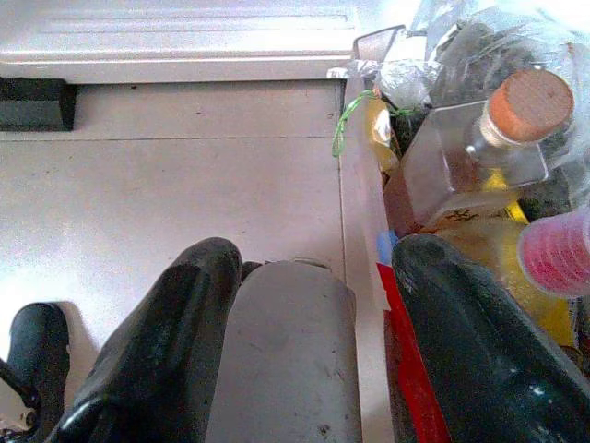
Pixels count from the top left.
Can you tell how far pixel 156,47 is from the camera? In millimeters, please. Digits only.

570

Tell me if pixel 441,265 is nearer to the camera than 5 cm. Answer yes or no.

no

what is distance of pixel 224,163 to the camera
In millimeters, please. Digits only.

597

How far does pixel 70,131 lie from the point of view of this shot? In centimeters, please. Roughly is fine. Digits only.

60

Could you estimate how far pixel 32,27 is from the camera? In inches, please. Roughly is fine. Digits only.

21

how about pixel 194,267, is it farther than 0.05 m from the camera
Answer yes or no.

yes

